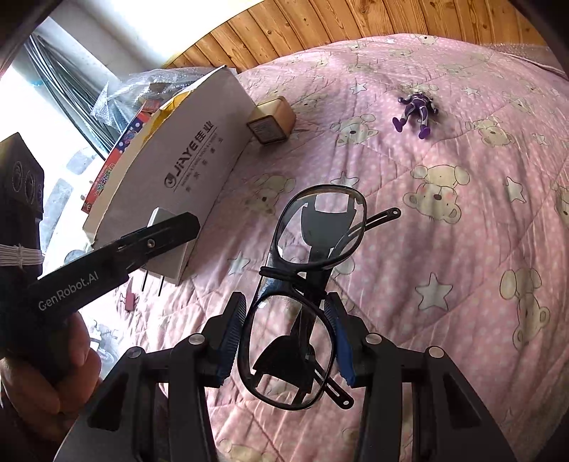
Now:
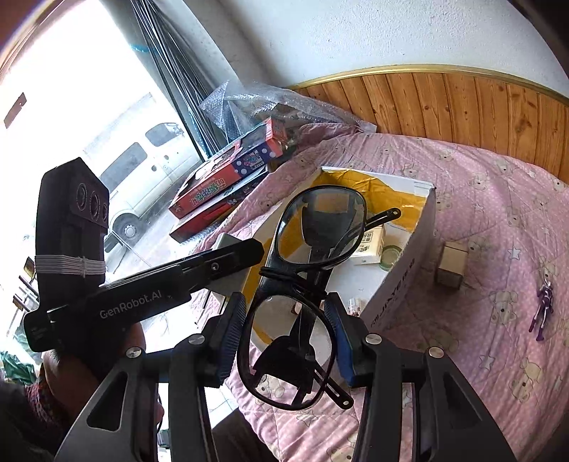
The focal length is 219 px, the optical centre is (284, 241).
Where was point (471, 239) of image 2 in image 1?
[305, 99]
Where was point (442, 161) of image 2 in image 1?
[288, 65]
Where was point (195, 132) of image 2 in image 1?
[92, 138]
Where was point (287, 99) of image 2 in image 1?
[155, 77]
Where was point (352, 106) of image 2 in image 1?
[212, 61]
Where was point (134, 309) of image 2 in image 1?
on the gripper
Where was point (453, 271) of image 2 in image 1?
[261, 117]
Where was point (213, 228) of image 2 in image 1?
hidden
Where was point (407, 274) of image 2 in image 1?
[208, 137]
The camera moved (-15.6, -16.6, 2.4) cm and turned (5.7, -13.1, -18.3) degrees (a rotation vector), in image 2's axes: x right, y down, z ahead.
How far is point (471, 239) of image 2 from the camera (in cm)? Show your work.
In image 1: (305, 99)
Lens distortion: too large to triangulate
Depth ≈ 27.8 cm
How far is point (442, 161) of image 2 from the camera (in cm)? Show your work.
In image 1: (288, 65)
Lens distortion: too large to triangulate
Depth ≈ 41.9 cm
